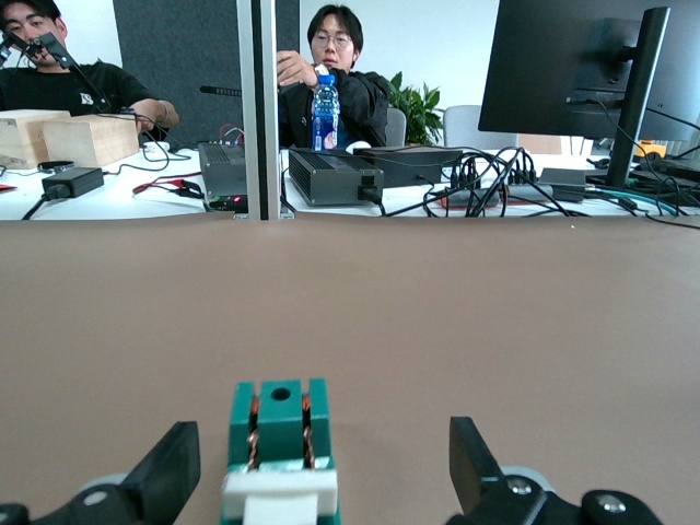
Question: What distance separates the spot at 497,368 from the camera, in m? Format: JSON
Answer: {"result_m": 0.281}

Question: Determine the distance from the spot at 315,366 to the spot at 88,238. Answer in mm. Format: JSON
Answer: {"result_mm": 352}

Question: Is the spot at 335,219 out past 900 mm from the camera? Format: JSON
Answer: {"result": false}

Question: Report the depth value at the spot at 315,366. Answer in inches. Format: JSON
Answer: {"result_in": 10.8}

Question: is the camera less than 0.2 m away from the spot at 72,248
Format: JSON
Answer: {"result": false}

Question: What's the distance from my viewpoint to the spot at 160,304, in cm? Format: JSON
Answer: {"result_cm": 34.3}

